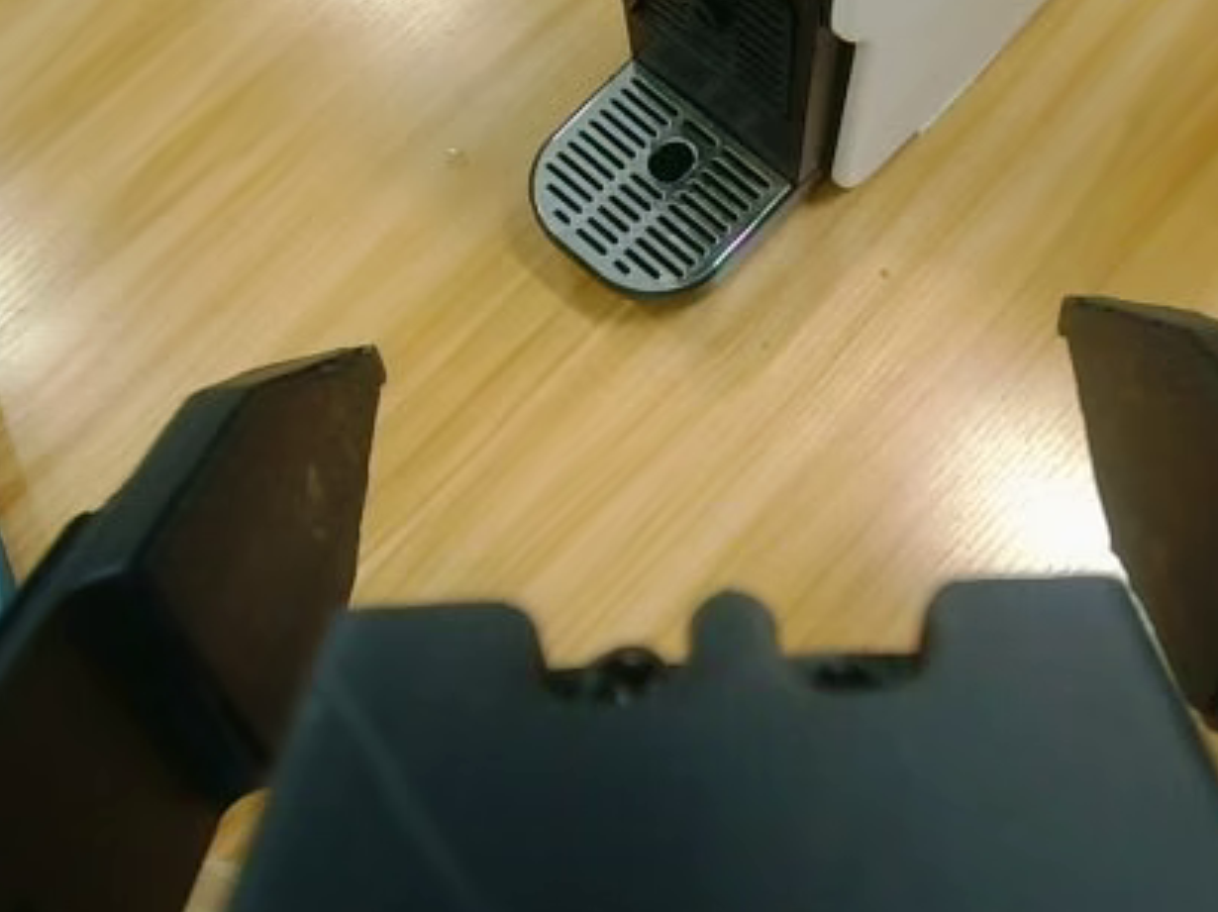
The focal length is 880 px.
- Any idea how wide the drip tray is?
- 8.2 cm
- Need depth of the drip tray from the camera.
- 32.8 cm
